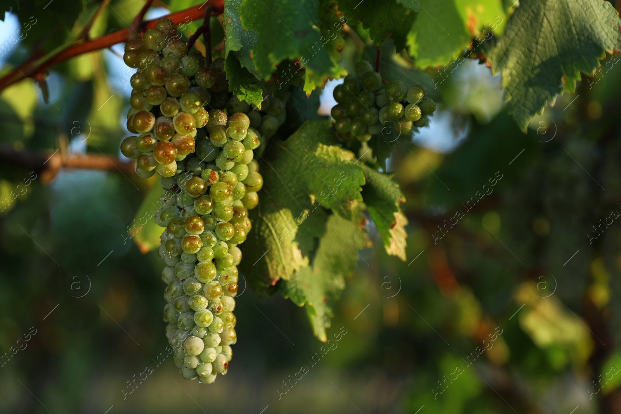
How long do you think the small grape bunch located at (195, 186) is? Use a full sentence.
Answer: Measured along its longest side, the small grape bunch located at (195, 186) is about 19.1 centimeters.
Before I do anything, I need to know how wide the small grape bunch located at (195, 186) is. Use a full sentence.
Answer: Side to side, the width of the small grape bunch located at (195, 186) is about 6.4 centimeters.
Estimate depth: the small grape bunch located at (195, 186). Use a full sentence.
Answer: The small grape bunch located at (195, 186) lies at roughly 35.2 centimeters from the camera.
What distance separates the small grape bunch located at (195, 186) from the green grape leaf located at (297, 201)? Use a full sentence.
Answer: Measured in 3D, the distance from the small grape bunch located at (195, 186) to the green grape leaf located at (297, 201) is 7.2 centimeters.
